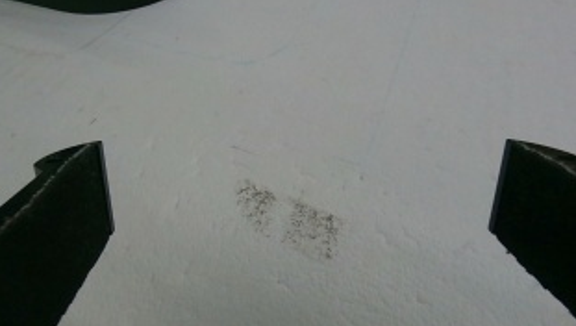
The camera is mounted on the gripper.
<question>What depth would a depth sensor at the camera report for pixel [136, 289] (millimetres)? A rough figure will do.</question>
<answer>Maybe 158 millimetres.</answer>
<question>How far away from the viewer does pixel [2, 56] sit (millimetres)? A rough figure will do.</question>
<answer>It's 258 millimetres away.</answer>
<question>How far from the camera would you say pixel [67, 258] is (millimetres)? A rough figure will do.</question>
<answer>71 millimetres or so.</answer>
<question>Distance between pixel [136, 289] and pixel [67, 258] please
Use millimetres. A rough figure will do.</question>
<answer>I'd say 95 millimetres.</answer>
<question>Can you tell me whether pixel [273, 289] or pixel [286, 65] is closer to the camera?</question>
<answer>Pixel [273, 289] is closer.</answer>
<question>Check whether the distance from the camera to pixel [282, 234] exceeds 100 millimetres. Write 1 for yes and 0 for no.</question>
<answer>1</answer>
<question>How far are pixel [469, 100] and pixel [282, 234] from each other (millimetres)? A rough figure will do.</question>
<answer>Approximately 134 millimetres.</answer>
